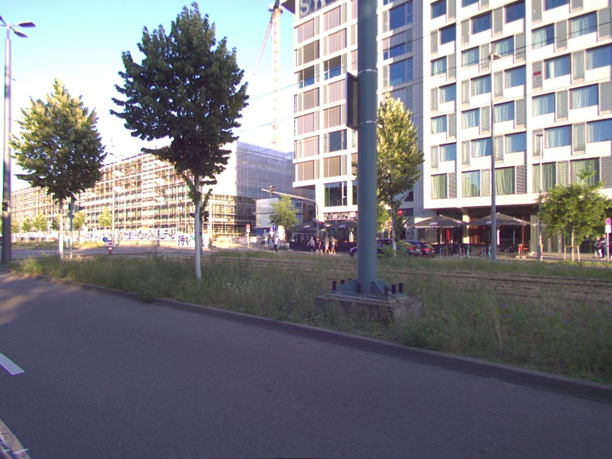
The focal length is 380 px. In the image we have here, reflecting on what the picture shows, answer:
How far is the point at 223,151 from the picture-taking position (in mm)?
9508

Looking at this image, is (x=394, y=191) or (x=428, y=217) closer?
(x=394, y=191)

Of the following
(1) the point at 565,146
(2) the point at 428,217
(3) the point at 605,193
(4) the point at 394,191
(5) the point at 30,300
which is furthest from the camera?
(2) the point at 428,217

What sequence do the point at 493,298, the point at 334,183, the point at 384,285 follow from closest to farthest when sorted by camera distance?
the point at 384,285, the point at 493,298, the point at 334,183

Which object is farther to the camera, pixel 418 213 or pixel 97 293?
pixel 418 213

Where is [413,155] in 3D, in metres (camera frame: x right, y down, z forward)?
(4.91, -3.28, 17.65)

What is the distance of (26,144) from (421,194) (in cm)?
3506

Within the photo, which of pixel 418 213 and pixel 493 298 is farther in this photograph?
pixel 418 213

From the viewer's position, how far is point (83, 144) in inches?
611

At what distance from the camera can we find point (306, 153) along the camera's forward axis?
51179 millimetres

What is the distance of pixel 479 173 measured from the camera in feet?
116

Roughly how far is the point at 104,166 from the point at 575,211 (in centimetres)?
2721

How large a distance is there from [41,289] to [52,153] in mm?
7721

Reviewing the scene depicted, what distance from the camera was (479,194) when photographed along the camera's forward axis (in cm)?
3564

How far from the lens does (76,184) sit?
1626 centimetres

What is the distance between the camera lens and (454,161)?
36794mm

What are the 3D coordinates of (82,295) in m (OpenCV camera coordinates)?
(-5.61, 1.62, 9.37)

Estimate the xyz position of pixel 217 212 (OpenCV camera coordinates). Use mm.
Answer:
(-18552, -3458, 78691)

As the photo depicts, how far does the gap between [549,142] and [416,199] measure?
12.8 metres

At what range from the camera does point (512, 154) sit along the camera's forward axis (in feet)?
111

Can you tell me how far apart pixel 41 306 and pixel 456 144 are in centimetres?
3623

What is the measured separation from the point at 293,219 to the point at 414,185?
106 feet

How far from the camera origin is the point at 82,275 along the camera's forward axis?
37.0ft
